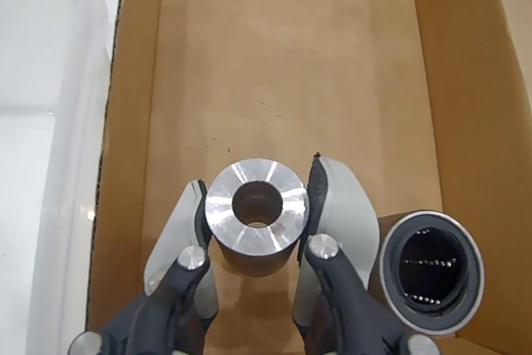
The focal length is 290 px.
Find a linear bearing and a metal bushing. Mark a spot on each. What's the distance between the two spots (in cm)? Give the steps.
Linear bearing: at (428, 269), depth: about 13.9 cm
Metal bushing: at (230, 231), depth: about 10.2 cm
Offset in the image plane: about 9.5 cm
Depth offset = 13.9 - 10.2 = 3.7 cm
Distance = sqrt(offset in the image plane^2 + depth offset^2) = sqrt(9.5^2 + 3.7^2) = 10.2 cm
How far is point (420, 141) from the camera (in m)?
0.211
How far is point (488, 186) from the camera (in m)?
0.173
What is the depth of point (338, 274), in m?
0.081
